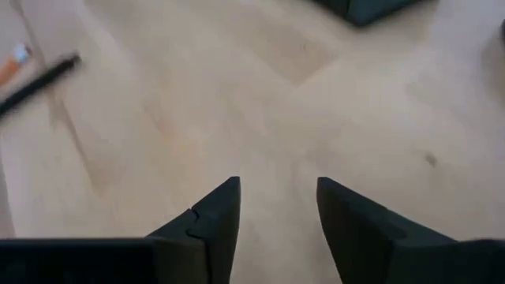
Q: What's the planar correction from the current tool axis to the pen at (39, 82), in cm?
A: Left by 19.0 cm, up by 2.9 cm.
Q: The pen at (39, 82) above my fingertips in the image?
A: Yes.
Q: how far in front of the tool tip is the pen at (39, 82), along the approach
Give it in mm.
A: 120 mm.
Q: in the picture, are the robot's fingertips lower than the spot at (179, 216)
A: No.
